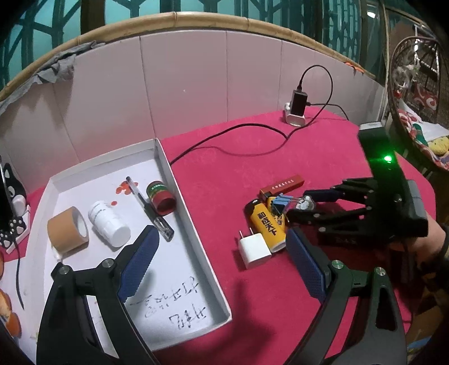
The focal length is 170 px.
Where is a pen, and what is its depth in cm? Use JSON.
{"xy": [149, 208], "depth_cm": 21.5}
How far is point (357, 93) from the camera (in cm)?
78.2
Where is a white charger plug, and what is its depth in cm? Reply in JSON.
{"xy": [254, 250], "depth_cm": 16.4}
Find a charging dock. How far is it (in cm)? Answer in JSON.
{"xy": [297, 112], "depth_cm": 41.7}
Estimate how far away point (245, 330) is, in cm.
12.1
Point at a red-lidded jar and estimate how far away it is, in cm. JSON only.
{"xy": [161, 196], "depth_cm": 20.4}
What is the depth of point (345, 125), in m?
0.467
